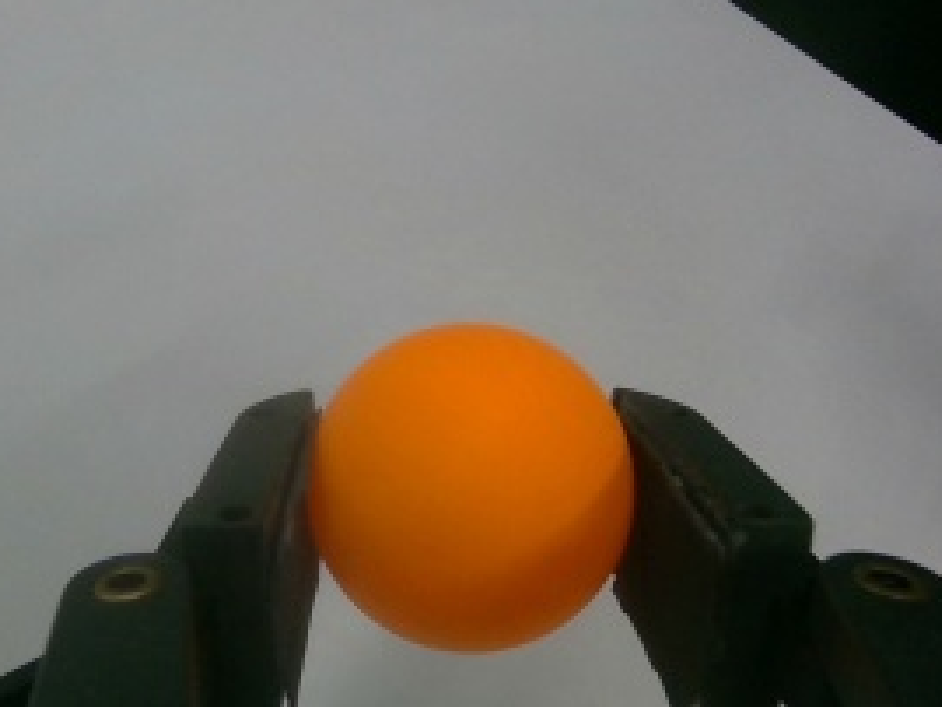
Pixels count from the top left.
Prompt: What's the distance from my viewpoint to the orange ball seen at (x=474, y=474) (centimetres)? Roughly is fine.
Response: 7

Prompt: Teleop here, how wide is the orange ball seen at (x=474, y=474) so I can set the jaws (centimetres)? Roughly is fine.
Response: 3

